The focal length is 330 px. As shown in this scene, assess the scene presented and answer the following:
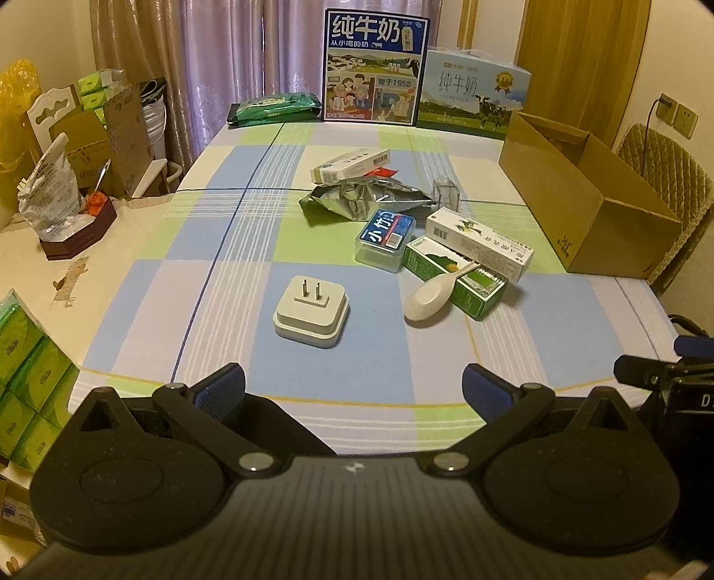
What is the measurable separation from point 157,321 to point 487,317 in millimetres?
365

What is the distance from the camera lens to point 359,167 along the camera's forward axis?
495mm

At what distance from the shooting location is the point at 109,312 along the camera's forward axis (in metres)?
0.316

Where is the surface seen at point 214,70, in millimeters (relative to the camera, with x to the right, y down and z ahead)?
(-708, -1072, 1299)

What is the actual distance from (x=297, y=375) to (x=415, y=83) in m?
0.681

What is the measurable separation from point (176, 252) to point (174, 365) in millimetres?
171

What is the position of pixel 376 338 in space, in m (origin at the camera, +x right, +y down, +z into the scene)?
(0.020, 0.052, 0.324)

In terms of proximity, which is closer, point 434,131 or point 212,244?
point 212,244

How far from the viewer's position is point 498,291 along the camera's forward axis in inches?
13.37

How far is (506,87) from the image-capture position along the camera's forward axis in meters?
0.642

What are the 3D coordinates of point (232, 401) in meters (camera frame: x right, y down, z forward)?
(-0.046, 0.043, 0.113)

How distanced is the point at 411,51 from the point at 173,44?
4.230 feet

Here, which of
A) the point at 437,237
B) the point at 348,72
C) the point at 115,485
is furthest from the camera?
the point at 348,72

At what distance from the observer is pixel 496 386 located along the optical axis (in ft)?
0.325

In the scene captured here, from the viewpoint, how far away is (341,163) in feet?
1.635

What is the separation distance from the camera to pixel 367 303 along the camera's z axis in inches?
13.95

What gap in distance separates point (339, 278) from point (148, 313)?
22.6cm

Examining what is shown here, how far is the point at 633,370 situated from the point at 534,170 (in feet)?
1.538

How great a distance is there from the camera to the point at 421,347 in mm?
319

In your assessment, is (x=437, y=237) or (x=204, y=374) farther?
(x=437, y=237)

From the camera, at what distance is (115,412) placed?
67mm

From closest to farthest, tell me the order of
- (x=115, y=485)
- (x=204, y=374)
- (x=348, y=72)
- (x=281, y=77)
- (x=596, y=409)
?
(x=115, y=485) → (x=596, y=409) → (x=204, y=374) → (x=348, y=72) → (x=281, y=77)

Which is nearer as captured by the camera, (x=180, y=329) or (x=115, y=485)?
(x=115, y=485)
